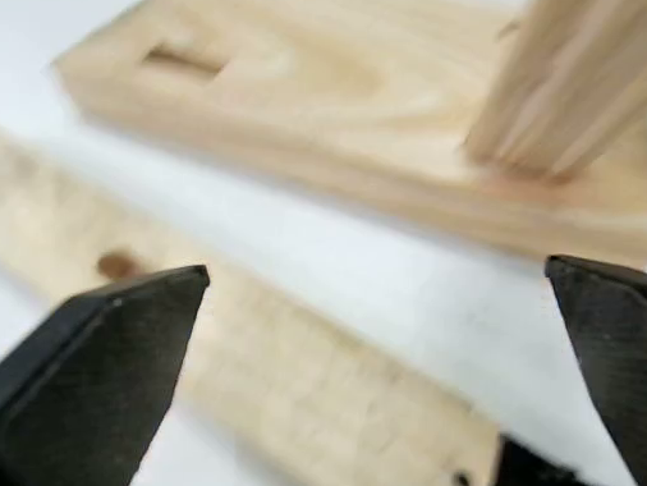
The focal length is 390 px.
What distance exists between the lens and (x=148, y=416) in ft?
0.237

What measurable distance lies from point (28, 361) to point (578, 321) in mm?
99

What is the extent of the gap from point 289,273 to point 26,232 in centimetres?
9.2

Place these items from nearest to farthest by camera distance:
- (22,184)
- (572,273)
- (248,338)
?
1. (572,273)
2. (248,338)
3. (22,184)

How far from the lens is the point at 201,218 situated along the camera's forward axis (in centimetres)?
15.8

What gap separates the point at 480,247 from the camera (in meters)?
0.150

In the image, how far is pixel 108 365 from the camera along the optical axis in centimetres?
6.4

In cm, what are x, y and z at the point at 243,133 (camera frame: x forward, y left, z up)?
(16.6, 3.3, 4.5)

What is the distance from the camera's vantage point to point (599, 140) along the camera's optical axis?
0.115m

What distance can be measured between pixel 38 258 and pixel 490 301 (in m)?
0.155

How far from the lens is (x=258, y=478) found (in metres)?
0.107

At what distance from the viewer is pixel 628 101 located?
10.0 cm

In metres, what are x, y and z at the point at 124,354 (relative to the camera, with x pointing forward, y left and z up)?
(0.068, 0.033, -0.019)

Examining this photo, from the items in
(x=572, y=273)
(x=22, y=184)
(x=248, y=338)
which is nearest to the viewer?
(x=572, y=273)

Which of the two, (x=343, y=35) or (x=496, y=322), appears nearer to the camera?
(x=496, y=322)

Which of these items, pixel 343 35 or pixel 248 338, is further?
pixel 343 35

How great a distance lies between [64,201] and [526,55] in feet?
0.530

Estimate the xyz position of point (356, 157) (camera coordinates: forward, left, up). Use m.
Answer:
(0.149, -0.013, 0.033)

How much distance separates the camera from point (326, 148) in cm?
15.1

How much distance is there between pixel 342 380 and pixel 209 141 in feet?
0.398

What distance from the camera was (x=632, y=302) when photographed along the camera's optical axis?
6.4 cm

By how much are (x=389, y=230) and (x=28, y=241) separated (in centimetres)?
12.9

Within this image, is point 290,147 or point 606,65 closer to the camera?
point 606,65
